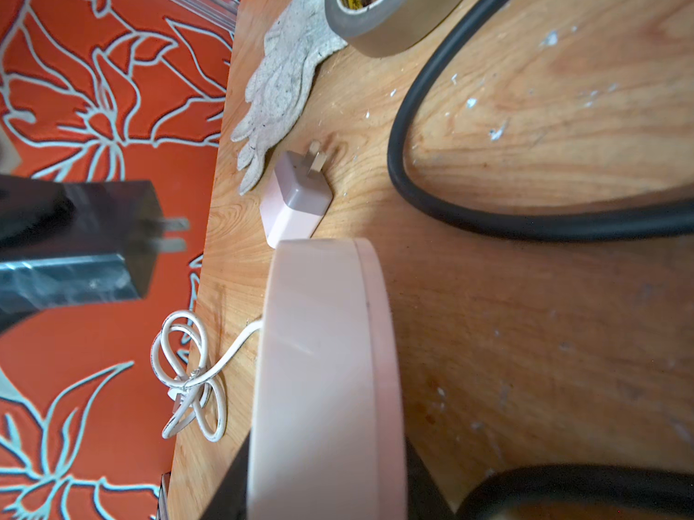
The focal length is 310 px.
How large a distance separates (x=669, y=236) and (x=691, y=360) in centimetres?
2.4

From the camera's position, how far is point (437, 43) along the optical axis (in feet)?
0.45

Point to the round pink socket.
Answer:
[314,366]

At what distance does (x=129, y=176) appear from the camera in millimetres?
451

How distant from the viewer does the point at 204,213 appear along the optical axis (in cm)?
51.9

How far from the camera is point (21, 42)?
0.37m

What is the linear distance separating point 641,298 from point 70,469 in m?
0.62

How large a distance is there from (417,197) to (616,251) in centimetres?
6.2

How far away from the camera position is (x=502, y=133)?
0.356 ft

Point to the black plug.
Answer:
(103, 228)

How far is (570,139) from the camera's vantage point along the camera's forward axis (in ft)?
0.30

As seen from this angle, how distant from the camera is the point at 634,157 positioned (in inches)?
3.19

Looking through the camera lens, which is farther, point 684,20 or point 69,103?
point 69,103

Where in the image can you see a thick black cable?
(516, 222)

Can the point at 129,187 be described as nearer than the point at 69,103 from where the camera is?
Yes

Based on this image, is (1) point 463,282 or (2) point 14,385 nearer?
(1) point 463,282

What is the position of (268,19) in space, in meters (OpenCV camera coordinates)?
(-0.091, -0.257, 0.344)

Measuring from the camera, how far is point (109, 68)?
43.4 cm

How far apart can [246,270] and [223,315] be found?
0.07 m

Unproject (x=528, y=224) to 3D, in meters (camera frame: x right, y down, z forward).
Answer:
(0.052, -0.010, 0.094)
